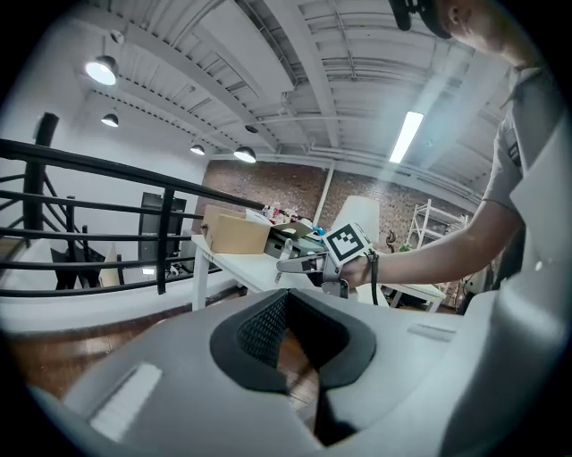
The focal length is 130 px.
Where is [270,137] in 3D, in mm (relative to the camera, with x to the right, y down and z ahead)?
(-463, -2517, 3485)

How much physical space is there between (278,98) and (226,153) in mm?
4556

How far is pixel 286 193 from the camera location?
12.557ft

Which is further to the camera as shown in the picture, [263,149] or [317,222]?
[263,149]

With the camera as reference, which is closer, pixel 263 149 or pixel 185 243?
pixel 263 149

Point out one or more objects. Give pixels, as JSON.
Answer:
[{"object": "person", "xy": [527, 162]}]

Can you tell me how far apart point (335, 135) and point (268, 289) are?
2.984 metres

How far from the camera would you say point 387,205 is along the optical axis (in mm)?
2667

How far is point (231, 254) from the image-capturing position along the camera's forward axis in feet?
1.565

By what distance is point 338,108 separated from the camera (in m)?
1.883

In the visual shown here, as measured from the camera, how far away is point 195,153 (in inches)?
191.65

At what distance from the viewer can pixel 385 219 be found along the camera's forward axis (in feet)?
8.739

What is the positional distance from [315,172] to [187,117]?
4155 mm

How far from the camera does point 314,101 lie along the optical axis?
1.886 metres

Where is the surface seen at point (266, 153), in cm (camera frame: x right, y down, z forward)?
(-62.9, -225.4, 401.9)

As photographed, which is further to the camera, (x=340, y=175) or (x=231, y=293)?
(x=340, y=175)

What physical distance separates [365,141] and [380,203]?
57.11 inches

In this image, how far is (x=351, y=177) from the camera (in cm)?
306.4
